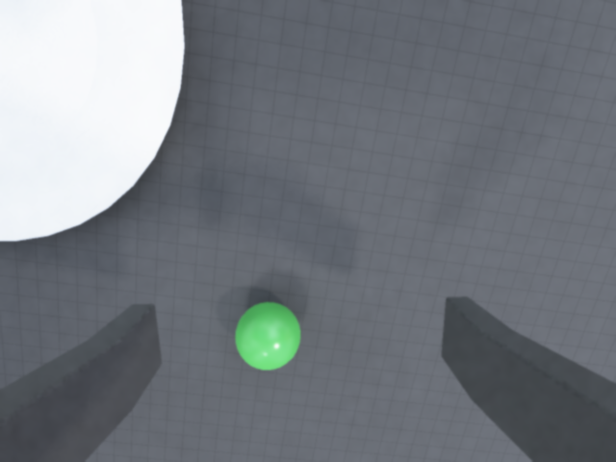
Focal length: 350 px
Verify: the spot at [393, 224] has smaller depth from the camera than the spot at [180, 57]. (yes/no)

No

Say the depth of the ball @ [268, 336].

149 mm

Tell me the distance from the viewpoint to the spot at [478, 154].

160 mm

